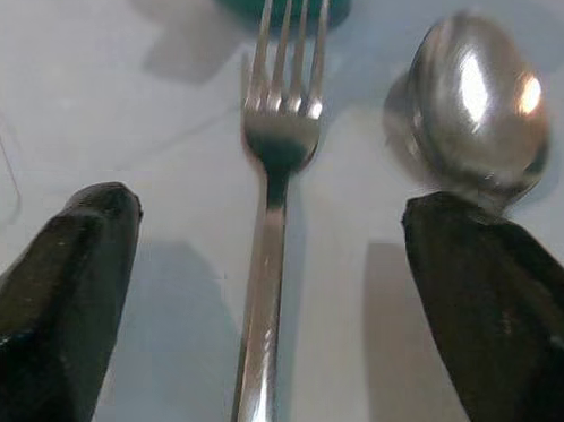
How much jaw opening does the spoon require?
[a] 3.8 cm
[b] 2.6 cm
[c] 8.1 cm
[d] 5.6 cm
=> a
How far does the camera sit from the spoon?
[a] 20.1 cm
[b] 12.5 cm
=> b
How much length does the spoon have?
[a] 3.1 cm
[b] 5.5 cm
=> b
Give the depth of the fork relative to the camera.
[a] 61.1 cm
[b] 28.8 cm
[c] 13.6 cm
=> c
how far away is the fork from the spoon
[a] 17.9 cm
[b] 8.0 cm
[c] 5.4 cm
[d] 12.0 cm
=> c
